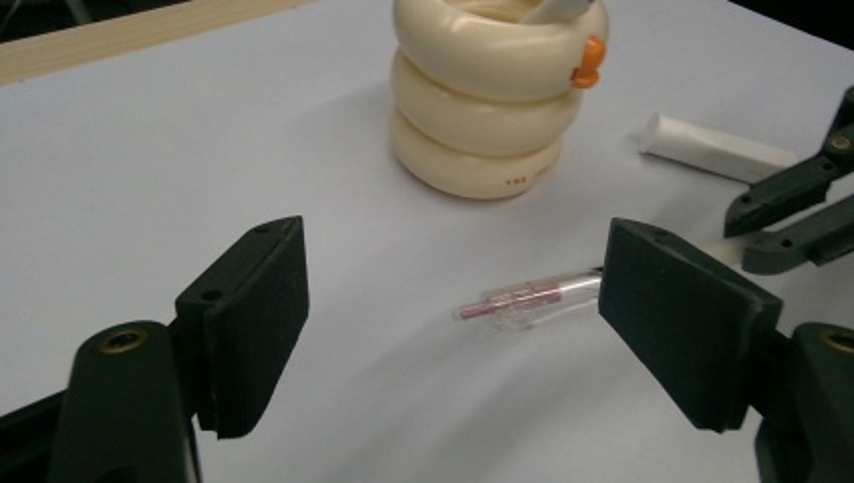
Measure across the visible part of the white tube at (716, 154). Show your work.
Real size: about 2.4 cm
Opposite edges: (712, 171), (723, 133)
Size in pixels = sqrt((723 - 712)^2 + (171 - 133)^2) = 40 px
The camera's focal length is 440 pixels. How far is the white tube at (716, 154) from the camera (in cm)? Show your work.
Distance from the camera = focal length * real size / size in pixels = 440 * 2.4 / 40 = 26.4 cm
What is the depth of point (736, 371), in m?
0.072
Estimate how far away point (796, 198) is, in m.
0.162
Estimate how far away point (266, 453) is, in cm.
16.1
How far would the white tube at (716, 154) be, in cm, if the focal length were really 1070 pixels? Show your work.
Distance from the camera = focal length * real size / size in pixels = 1070 * 2.4 / 40 = 64.2 cm
